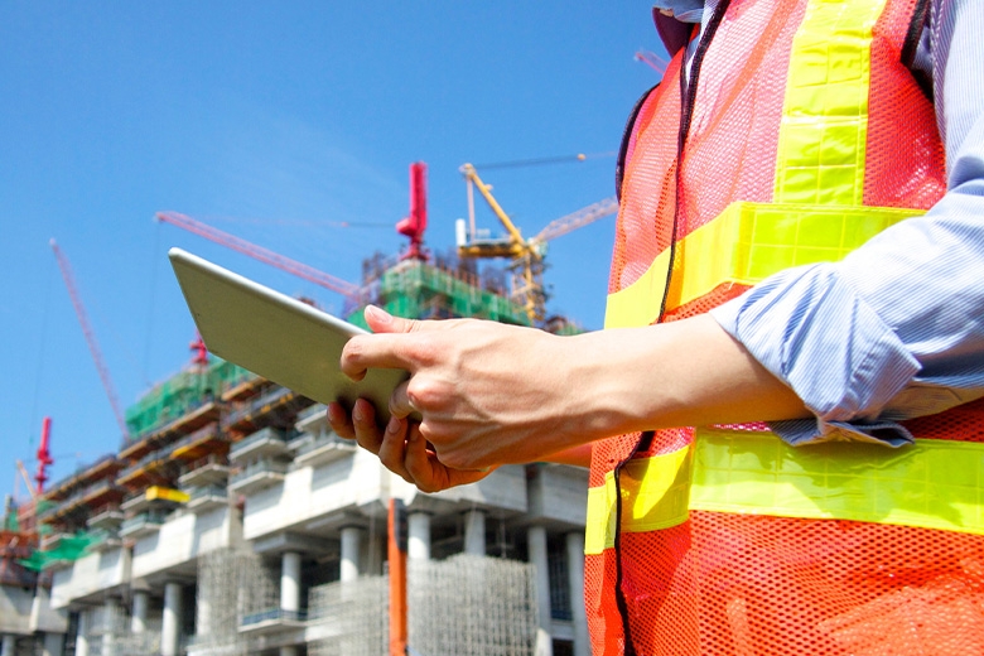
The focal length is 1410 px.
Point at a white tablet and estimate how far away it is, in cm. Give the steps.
Position in the image: (276, 334)
Opposite edges: (168, 254), (387, 403)
Size in the image = √((387 - 168)² + (403 - 254)²) = 265 px
Physical size ≈ 19.0 cm
Depth = focal length × physical size / size in the image = 1410 × 19.0 / 265 = 101.1 cm
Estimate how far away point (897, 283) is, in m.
0.78
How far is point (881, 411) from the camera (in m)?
0.80
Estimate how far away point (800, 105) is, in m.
0.91
